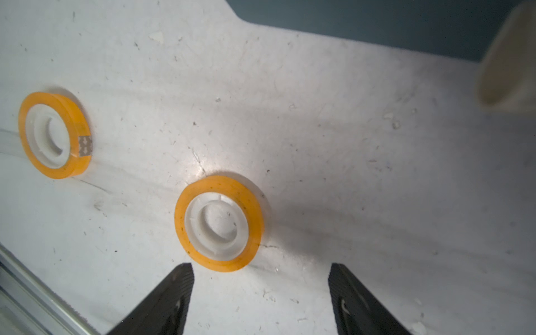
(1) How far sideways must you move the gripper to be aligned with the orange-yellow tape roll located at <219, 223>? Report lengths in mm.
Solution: left 27 mm
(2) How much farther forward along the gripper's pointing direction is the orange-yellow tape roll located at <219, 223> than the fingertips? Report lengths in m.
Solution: approx. 0.026 m
